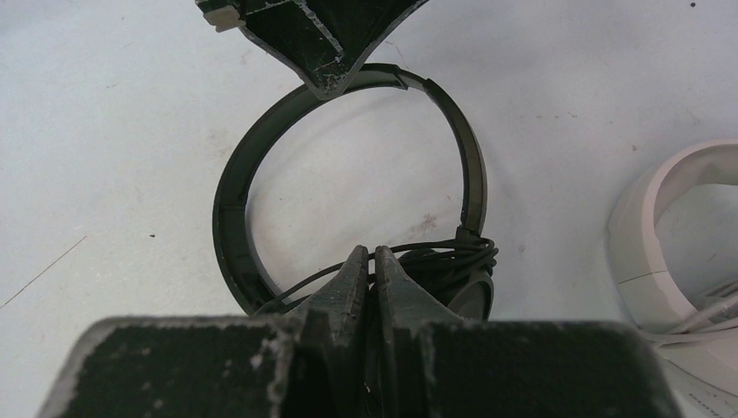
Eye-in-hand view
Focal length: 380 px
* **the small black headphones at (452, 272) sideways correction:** 0.035 m right
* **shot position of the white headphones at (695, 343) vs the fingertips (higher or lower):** lower
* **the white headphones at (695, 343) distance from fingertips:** 0.199 m
